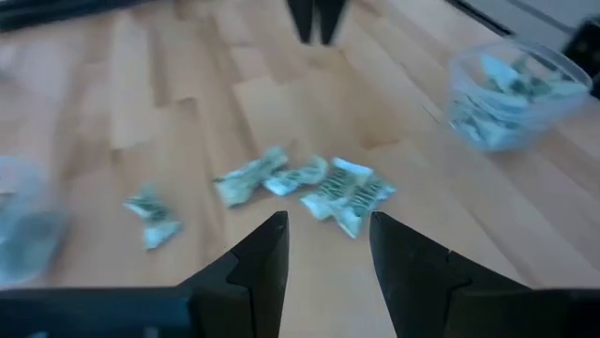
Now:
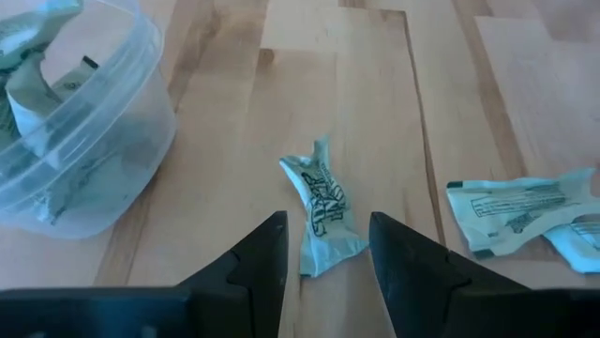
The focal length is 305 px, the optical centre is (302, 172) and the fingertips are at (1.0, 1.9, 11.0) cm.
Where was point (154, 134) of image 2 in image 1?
[52, 218]
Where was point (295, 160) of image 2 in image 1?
[134, 199]
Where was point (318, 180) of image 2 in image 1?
[148, 204]
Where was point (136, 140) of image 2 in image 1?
[42, 224]
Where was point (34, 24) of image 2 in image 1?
out of view
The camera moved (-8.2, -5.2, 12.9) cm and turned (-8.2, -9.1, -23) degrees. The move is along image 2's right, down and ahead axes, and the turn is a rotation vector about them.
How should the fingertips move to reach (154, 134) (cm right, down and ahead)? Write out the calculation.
In image 1: (52, 218)
Lens distortion: small
With the camera's turn undone = (52, 218) rotated by (8.2, 9.1, 23) degrees = (131, 90)
Disparity in y = 90 - 134 = -44 px
Pixels from centre = 90 - 172 = -82 px
Depth = (focal length · move down - pixels from centre · move ahead) / disparity = (305 · (-5.2) - (-82) · 12.9) / (-44) = (-1586 - (-1057.8)) / (-44) = -528.2 / (-44) = 12.0 cm
Right of the camera = (x - centre x) · depth / focal length = (154 - 302) · 12.0 / 305 = -5.8 cm
Down from the camera = (y - centre y) · depth / focal length = (134 - 172) · 12.0 / 305 = -1.5 cm
Offset = (right, down, depth) - fingertips = (-5.8, -1.5, 12.0) - (1.0, 1.9, 11.0) = (-6.8, -3.4, 1.0) cm
Between the fingers? no
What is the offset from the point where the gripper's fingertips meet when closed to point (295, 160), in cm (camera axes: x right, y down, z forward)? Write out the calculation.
In image 1: (134, 199)
Lens distortion: small
With the camera's turn undone = (134, 199) rotated by (8.2, 9.1, 23) degrees = (201, 101)
Disparity in x = 201 - 295 = -94 px
Pixels from centre = 201 - 302 = -101 px
Depth = (focal length · move right - pixels from centre · move ahead) / disparity = (305 · (-8.2) - (-101) · 12.9) / (-94) = (-2501 - (-1302.9)) / (-94) = -1198.1 / (-94) = 12.7 cm
Right of the camera = (x - centre x) · depth / focal length = (295 - 302) · 12.7 / 305 = -0.3 cm
Down from the camera = (y - centre y) · depth / focal length = (160 - 172) · 12.7 / 305 = -0.5 cm
Offset = (right, down, depth) - fingertips = (-0.3, -0.5, 12.7) - (1.0, 1.9, 11.0) = (-1.3, -2.4, 1.7) cm
Between the fingers? no
